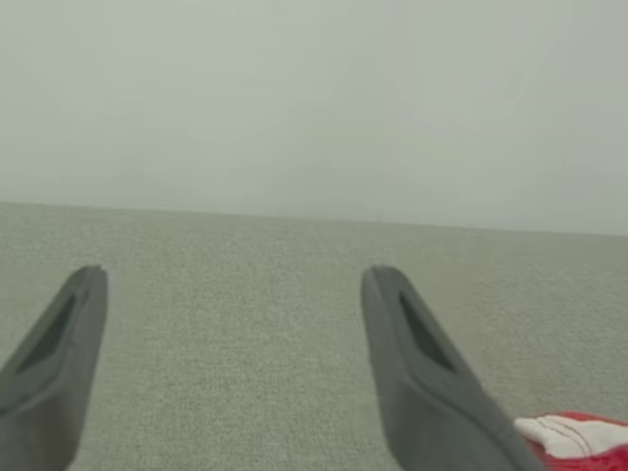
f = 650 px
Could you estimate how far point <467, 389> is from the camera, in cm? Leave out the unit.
8.3
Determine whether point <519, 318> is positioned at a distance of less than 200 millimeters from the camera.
no
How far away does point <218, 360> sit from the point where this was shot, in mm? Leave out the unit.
324
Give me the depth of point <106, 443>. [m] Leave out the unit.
0.270
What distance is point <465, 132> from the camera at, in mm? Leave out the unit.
666
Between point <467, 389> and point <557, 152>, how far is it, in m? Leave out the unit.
0.662
